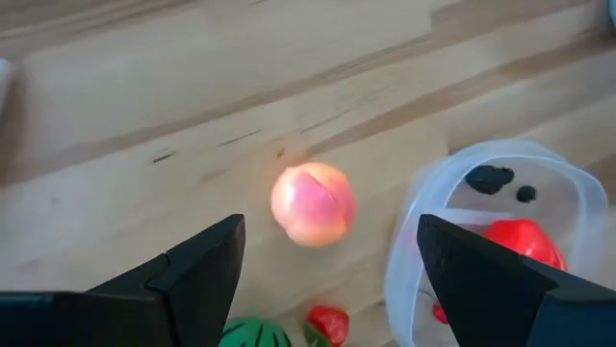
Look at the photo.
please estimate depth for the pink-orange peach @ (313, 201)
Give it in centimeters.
17.8 centimeters, roughly.

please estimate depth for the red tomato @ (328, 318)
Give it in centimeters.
22.2 centimeters, roughly.

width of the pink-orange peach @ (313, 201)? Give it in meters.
0.048 meters wide.

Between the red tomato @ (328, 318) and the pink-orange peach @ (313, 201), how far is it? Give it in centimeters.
About 9.8 centimeters.

